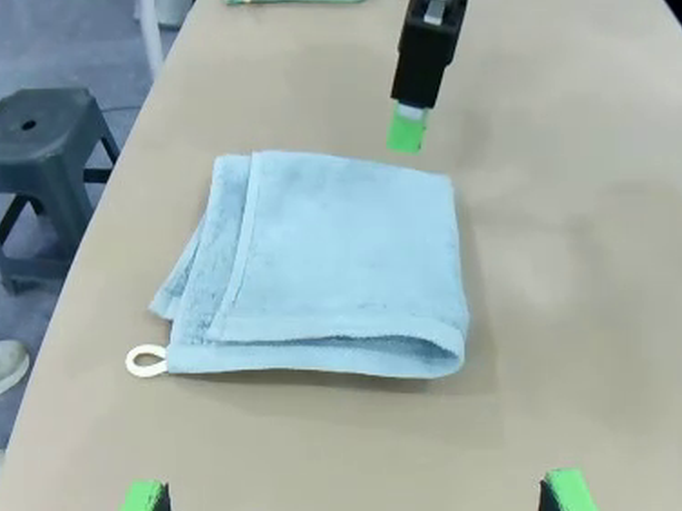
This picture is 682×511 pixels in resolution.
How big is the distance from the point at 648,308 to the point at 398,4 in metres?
0.46

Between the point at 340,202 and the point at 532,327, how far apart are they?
170mm

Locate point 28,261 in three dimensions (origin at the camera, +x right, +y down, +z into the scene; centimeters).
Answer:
(-76.2, 0.4, 148.6)

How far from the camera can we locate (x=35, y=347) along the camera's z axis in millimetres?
1444

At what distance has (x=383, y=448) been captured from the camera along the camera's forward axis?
14.46 inches

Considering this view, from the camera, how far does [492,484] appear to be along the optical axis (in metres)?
0.35

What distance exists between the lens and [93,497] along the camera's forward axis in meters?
0.34

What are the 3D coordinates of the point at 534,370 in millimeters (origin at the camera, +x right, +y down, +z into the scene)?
(123, 72, 404)

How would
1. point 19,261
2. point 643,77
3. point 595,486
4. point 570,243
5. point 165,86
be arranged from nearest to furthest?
point 595,486
point 570,243
point 165,86
point 643,77
point 19,261

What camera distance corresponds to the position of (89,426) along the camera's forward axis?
371 millimetres

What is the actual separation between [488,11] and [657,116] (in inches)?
9.29

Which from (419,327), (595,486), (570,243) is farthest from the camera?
(570,243)

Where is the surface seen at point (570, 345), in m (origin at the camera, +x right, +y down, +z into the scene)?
(0.152, 0.058, 0.417)

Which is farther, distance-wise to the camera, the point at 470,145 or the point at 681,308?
the point at 470,145

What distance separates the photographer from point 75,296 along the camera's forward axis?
0.44m

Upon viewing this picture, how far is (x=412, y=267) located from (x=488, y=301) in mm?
57

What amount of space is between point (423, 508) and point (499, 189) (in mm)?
271

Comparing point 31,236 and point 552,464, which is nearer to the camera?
point 552,464

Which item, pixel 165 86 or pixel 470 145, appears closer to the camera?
pixel 470 145

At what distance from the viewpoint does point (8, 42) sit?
2.38m

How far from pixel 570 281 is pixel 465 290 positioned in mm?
87

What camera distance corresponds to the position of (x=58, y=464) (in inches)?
13.92

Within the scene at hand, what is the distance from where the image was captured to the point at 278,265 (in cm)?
45.5
